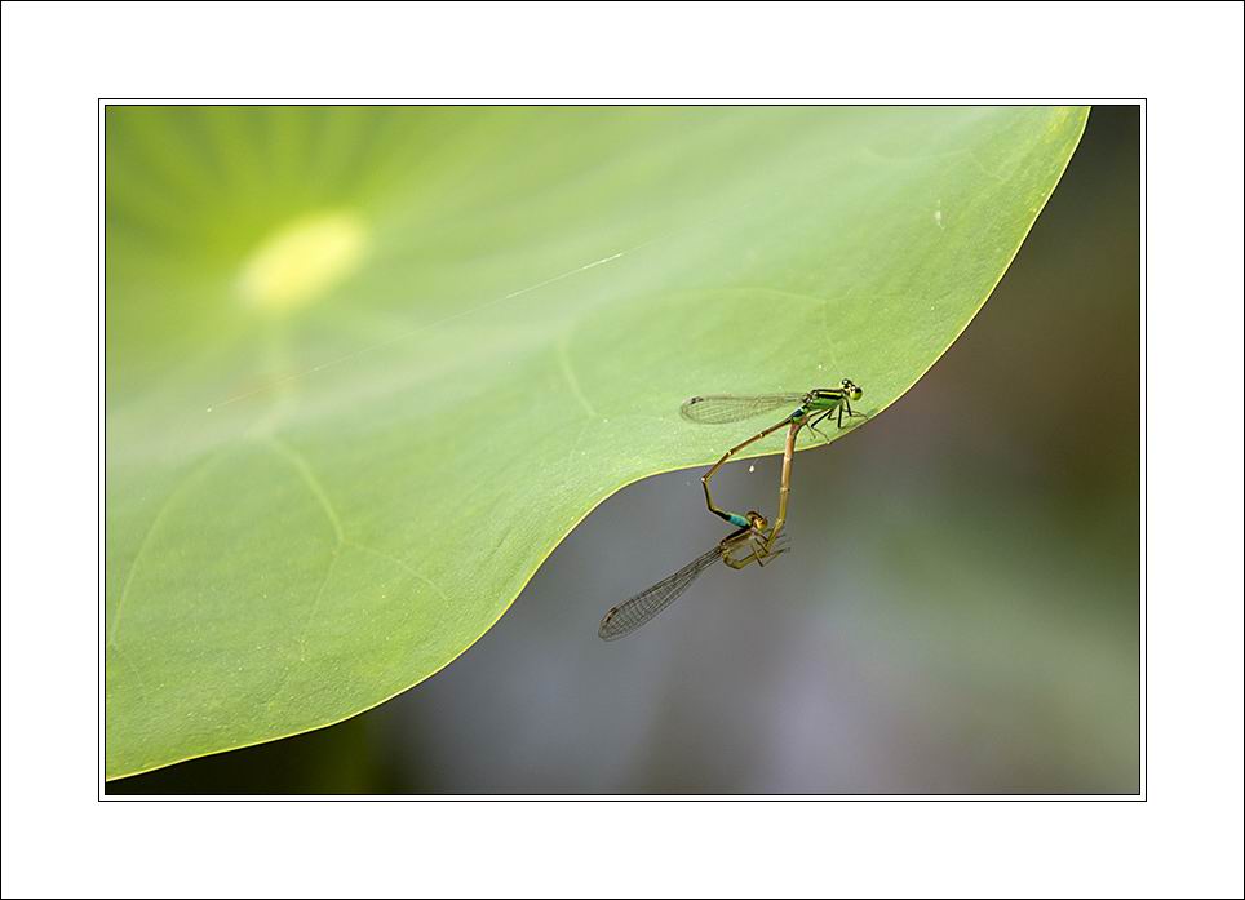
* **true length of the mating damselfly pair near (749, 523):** 4.0 cm
